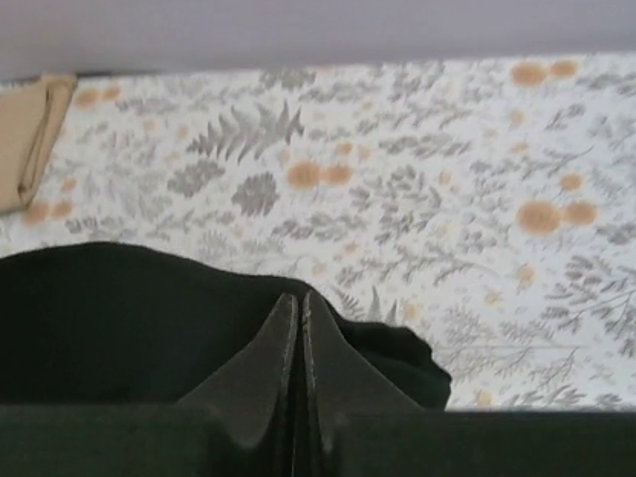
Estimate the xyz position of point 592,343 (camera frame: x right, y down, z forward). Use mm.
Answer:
(241, 92, 532)

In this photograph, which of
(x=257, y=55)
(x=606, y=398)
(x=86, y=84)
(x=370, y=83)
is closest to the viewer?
(x=606, y=398)

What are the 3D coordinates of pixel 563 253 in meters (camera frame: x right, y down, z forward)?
(0.237, 0.014, 0.583)

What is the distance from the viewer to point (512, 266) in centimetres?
58.6

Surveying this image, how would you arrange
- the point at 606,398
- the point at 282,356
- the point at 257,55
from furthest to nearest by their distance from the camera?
the point at 257,55
the point at 606,398
the point at 282,356

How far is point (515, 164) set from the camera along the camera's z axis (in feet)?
2.125

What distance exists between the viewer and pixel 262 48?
0.804 metres

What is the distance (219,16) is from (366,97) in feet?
0.724

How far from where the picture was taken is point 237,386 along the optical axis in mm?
88

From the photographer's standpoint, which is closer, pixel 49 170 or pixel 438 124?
pixel 438 124

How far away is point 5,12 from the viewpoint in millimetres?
822

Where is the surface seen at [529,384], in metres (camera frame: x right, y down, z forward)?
(0.184, 0.127, 0.526)

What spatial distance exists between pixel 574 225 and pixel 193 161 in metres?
0.447

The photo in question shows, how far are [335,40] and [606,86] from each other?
0.328 m

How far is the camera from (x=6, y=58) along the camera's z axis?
90.3 cm

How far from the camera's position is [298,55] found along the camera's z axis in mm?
805

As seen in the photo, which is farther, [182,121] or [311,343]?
[182,121]

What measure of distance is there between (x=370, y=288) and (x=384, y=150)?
177mm

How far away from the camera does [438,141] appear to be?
0.686m

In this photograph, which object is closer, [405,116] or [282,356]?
[282,356]

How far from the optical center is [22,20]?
0.832 meters

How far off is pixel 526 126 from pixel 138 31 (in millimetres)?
529

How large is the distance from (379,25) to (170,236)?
36.3 cm
